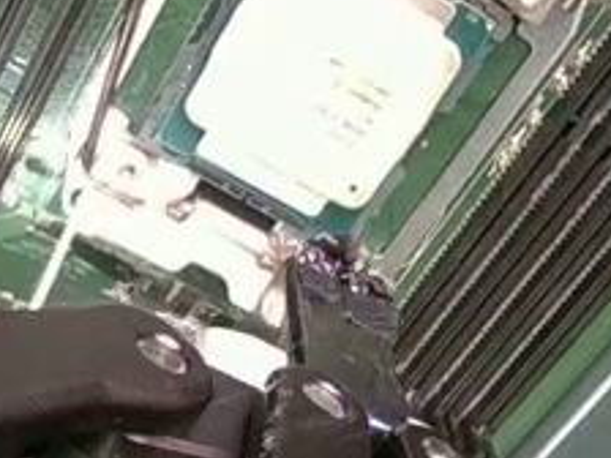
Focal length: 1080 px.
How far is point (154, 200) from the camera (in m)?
0.22
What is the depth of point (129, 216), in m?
0.22
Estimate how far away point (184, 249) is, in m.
0.22
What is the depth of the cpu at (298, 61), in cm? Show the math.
True size ≈ 4.2 cm
Edge pixels: (232, 19), (416, 136)
Apparent size = √((416 − 232)² + (136 − 19)²) = 218 px
Distance from the camera = focal length × true size ÷ apparent size = 1080 × 4.2 ÷ 218 = 20.8 cm
